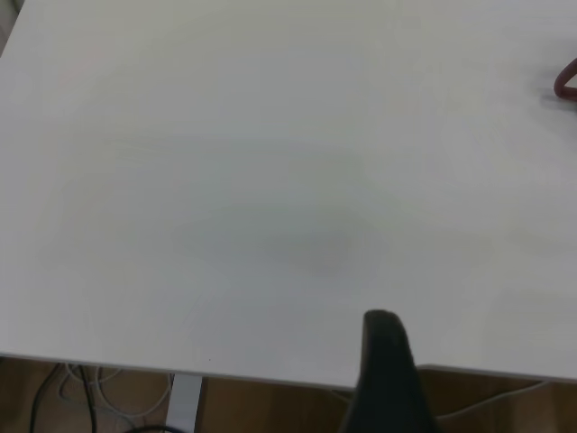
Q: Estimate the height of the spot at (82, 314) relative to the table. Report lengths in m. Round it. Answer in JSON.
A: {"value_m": 0.00}
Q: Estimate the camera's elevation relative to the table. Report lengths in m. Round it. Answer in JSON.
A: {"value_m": 0.46}
